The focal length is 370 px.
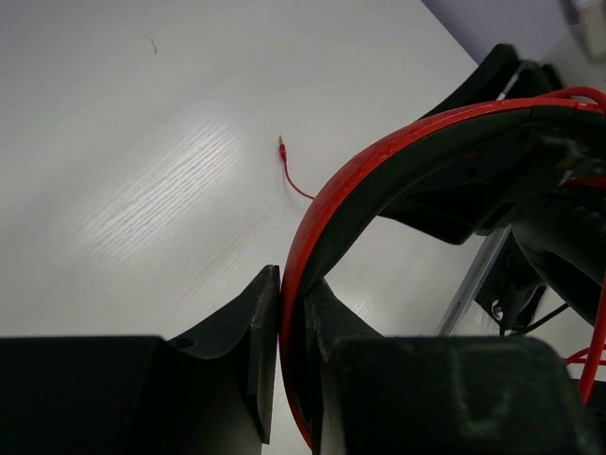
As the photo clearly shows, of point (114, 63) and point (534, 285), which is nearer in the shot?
point (114, 63)

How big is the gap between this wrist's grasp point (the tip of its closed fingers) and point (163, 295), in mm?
274

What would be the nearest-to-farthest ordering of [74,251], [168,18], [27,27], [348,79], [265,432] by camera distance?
[265,432] → [74,251] → [27,27] → [168,18] → [348,79]

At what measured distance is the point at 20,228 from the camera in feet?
1.131

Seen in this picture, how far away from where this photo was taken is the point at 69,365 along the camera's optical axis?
0.032 m

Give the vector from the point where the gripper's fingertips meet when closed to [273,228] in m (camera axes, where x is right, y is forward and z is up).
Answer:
(-0.033, 0.294, 0.021)

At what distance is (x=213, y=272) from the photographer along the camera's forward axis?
0.405m

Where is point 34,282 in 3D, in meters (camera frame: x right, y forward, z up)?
(-0.251, 0.339, -0.046)

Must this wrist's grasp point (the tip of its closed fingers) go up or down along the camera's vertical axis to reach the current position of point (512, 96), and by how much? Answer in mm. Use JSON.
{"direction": "up", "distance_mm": 99}

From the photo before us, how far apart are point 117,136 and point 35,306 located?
0.619 ft

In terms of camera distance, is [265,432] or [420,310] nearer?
[265,432]

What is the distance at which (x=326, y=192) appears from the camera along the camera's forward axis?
119 mm

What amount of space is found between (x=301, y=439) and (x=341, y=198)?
1.218 feet

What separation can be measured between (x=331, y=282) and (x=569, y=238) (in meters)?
0.330

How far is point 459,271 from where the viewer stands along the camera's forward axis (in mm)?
541

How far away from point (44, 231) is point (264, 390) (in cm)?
35.2

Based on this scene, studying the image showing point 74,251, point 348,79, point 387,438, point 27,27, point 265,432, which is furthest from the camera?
point 348,79

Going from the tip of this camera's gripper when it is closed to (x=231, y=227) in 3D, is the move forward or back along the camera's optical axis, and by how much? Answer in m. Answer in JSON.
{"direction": "forward", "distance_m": 0.274}

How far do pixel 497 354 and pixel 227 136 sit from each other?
0.449m

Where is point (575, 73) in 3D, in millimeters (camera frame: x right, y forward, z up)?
(145, 198, 86)

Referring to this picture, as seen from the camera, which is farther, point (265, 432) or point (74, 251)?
point (74, 251)

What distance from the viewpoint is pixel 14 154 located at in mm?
357

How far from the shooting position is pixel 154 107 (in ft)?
1.385

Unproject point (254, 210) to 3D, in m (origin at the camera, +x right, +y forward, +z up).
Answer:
(-0.061, 0.439, 0.026)

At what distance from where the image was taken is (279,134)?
477 mm

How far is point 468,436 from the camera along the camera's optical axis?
0.093ft

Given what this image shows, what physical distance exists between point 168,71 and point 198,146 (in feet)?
0.327
